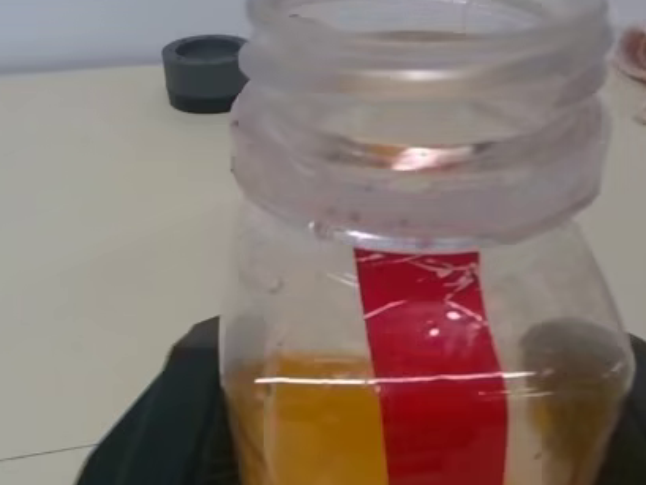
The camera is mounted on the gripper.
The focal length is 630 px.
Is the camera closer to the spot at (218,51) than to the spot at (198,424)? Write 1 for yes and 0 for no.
0
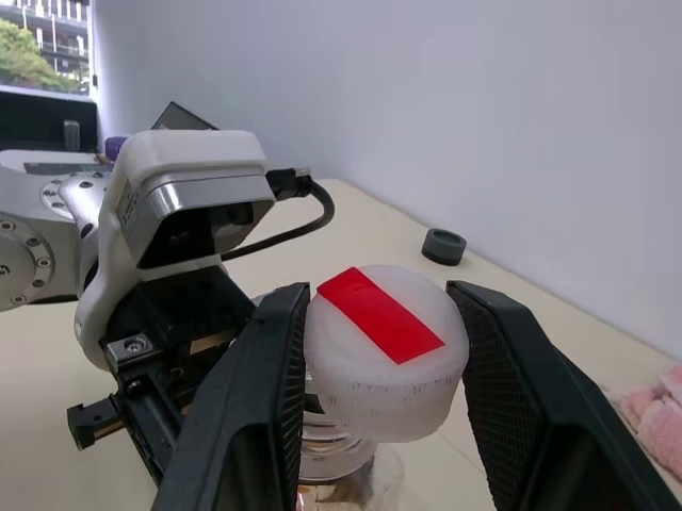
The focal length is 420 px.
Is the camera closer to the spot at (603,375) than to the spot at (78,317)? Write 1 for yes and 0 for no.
0
